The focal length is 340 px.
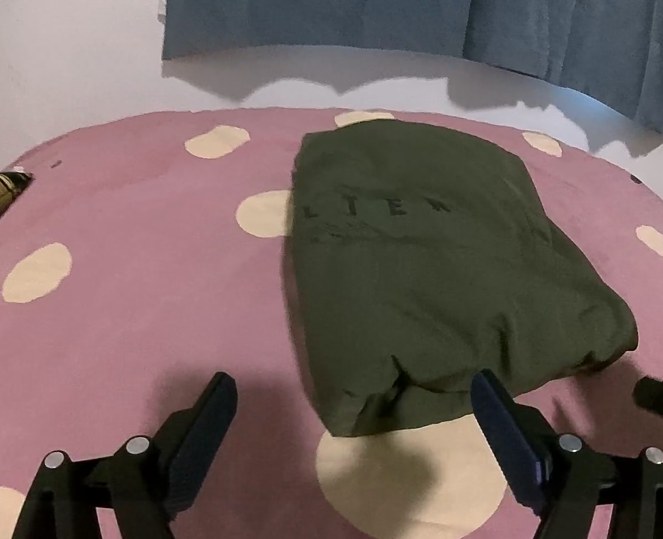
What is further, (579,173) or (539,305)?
(579,173)

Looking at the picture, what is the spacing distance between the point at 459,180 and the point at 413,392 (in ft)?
0.57

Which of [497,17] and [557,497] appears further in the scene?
[497,17]

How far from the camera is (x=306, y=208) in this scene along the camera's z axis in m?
0.25

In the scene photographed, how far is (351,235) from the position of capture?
0.697ft

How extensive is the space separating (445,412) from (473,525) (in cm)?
7.1

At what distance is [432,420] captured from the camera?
0.17 metres

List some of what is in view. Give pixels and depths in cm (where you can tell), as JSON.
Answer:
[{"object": "white wall", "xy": [51, 46]}, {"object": "pink bedspread", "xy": [143, 313], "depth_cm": 23.3}]

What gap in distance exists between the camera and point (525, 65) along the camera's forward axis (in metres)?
0.57

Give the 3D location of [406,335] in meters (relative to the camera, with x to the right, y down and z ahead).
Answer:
(0.036, 0.032, 0.156)

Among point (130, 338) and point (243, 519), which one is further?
point (130, 338)

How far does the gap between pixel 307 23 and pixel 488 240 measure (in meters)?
0.62

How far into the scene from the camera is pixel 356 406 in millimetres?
152

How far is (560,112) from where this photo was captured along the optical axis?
0.72 m

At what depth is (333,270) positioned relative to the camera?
19.4cm

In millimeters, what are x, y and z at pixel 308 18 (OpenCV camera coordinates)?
(-56, -519, 548)

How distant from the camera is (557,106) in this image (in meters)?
0.71

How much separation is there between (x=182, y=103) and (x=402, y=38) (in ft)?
1.85
